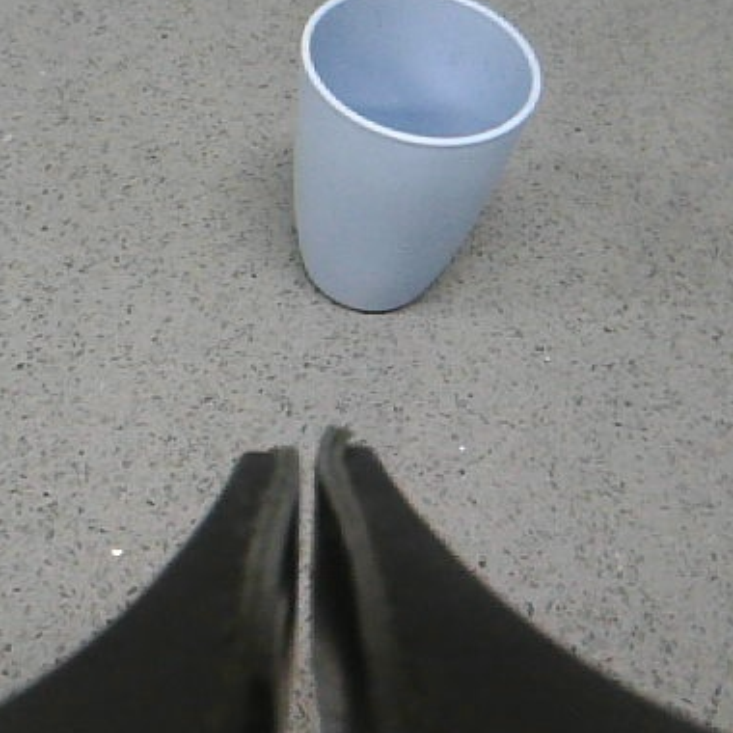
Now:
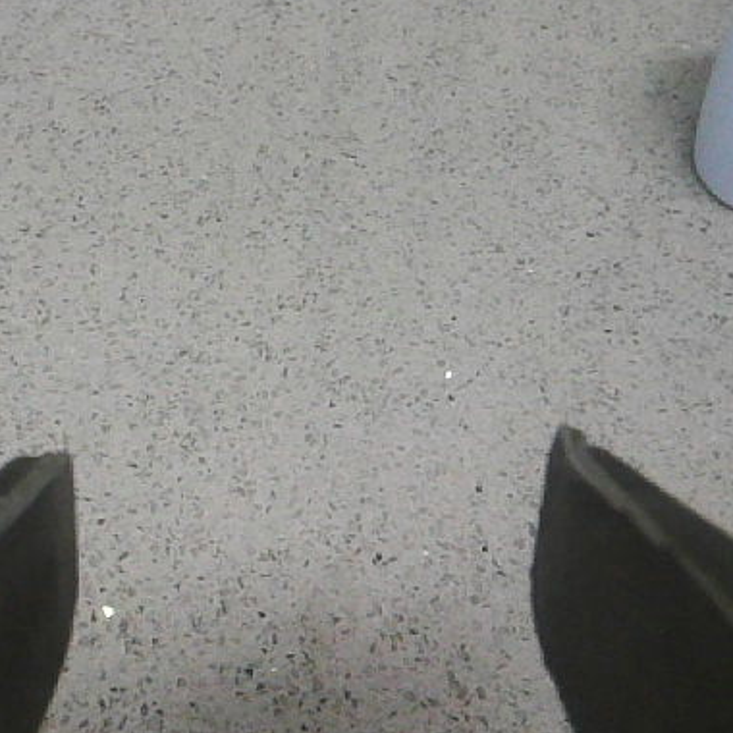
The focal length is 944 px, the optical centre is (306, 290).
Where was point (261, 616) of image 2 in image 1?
hidden
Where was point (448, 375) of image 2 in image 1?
[461, 450]
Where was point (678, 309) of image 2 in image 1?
[686, 413]
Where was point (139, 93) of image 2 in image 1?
[190, 147]
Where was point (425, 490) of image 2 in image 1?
hidden
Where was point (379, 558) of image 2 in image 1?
hidden
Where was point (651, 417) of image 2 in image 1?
[653, 514]
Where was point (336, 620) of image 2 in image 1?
hidden
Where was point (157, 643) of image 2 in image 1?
hidden
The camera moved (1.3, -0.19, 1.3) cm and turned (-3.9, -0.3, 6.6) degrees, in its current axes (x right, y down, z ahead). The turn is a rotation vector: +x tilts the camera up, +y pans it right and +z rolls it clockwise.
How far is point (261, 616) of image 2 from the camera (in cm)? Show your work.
Same point in image 1: hidden, so can't triangulate
Estimated depth ≈ 27.9 cm
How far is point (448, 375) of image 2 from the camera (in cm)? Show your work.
Same point in image 1: (461, 450)
Lens distortion: small
With the camera's turn undone = (461, 450) rotated by (3.9, 0.3, -6.6) degrees = (478, 366)
Disparity in x = 478 - 448 = 30 px
Pixels from centre = 478 - 306 = 172 px
Depth = (focal length * move right - pixels from centre * move ahead) / disparity = (944 * 1.3 - 172 * 1.3) / 30 = (1227.2 - 223.6) / 30 = 1003.6 / 30 = 33.5 cm
